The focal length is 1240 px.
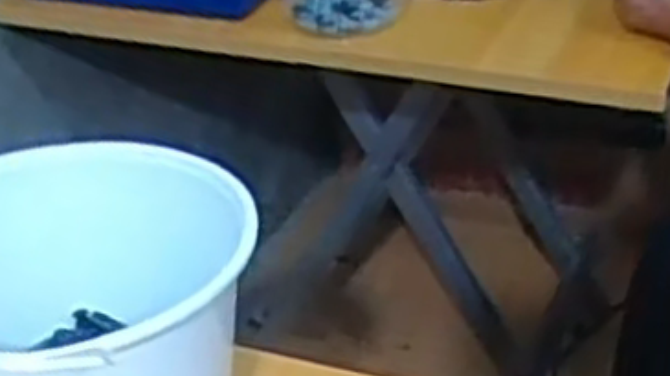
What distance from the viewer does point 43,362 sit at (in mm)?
452

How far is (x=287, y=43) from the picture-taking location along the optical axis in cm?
95.2

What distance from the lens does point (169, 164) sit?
22.88 inches

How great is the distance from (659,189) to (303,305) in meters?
0.500

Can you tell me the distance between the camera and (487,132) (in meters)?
1.405

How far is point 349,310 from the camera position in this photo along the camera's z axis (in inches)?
57.31

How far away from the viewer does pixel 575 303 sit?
141.6 centimetres

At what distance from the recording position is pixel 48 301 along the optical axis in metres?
0.603

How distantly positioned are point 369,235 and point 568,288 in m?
0.296

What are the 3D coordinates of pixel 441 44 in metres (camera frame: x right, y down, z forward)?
(0.082, -0.109, 0.951)

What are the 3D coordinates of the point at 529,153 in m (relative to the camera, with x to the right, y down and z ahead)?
(0.229, -0.041, 1.455)

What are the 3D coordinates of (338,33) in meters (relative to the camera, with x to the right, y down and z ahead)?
(0.003, -0.116, 0.942)

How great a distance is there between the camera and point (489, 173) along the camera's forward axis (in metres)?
1.484

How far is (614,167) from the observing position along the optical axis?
5.009ft
